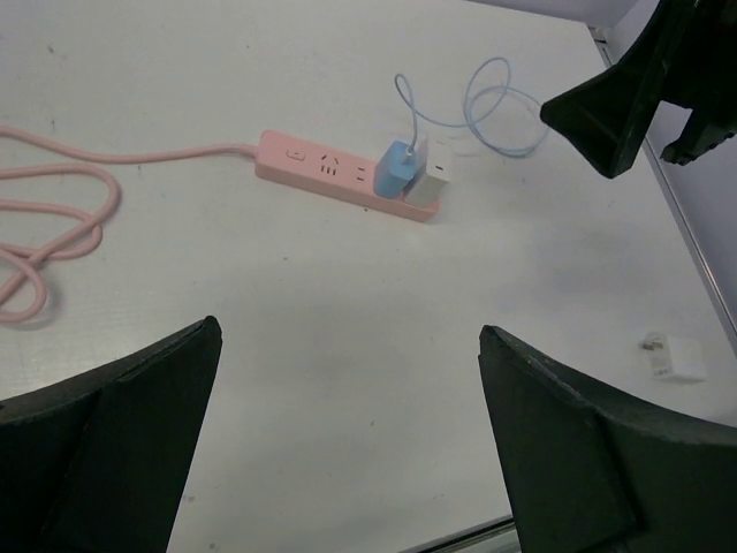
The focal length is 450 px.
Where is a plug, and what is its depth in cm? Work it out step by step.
Location: (433, 152)
Edges: (422, 206), (439, 142)
Apparent span = √((439 - 422)² + (206 - 142)²) = 66 px
Actual span ≈ 6.9 cm
Depth = focal length · actual span / apparent span = 450 · 6.9 / 66 = 47.0 cm
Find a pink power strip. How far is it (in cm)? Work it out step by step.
Location: (288, 160)
Edges: (341, 199), (354, 156)
Apparent span = √((354 - 341)² + (199 - 156)²) = 45 px
Actual span ≈ 4.8 cm
Depth = focal length · actual span / apparent span = 450 · 4.8 / 45 = 48.0 cm
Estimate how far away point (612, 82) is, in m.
0.26
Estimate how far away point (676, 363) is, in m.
0.53
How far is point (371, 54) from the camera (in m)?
0.59
